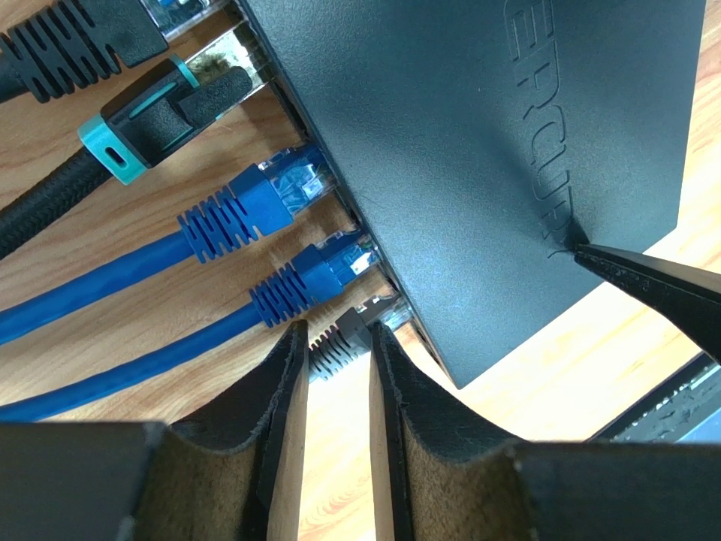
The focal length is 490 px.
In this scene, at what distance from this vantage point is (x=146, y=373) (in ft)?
0.409

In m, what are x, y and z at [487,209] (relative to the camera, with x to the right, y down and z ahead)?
(0.032, -0.015, 0.123)

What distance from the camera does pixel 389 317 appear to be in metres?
0.138

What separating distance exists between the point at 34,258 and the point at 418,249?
0.284 ft

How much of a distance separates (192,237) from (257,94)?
35mm

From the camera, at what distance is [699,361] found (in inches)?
15.17

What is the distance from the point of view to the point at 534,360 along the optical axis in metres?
0.246

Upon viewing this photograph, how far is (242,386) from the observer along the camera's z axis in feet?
0.305

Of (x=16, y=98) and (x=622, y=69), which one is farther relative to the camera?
(x=622, y=69)

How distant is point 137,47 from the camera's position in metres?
0.074

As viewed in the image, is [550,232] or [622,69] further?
[550,232]

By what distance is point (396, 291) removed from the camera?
13.6 centimetres

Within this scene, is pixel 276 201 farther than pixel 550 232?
No

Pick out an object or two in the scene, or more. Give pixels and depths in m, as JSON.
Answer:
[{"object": "small black plug", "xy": [359, 326], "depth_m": 0.138}]

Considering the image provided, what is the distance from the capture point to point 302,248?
0.444 ft

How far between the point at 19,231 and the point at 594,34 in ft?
0.401

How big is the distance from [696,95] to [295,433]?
0.186 m

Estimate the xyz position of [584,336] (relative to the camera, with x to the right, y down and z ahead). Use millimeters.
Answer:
(117, 35, 259)
